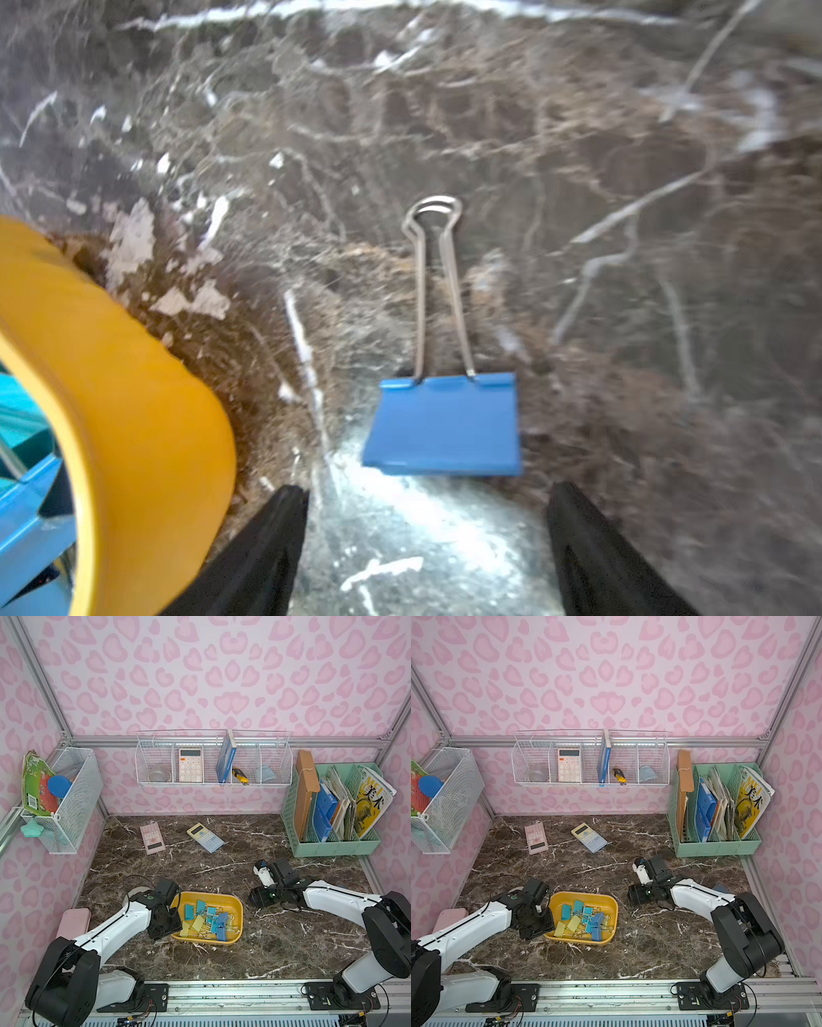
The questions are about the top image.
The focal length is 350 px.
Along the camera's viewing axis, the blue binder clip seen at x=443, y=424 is 12 cm out.
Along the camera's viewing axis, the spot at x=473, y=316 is 13 cm out.
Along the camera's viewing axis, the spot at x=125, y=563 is 10 cm out.
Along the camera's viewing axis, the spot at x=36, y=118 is 22 cm out.
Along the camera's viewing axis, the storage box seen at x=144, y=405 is 12 cm out.
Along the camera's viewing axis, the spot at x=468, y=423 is 11 cm out.
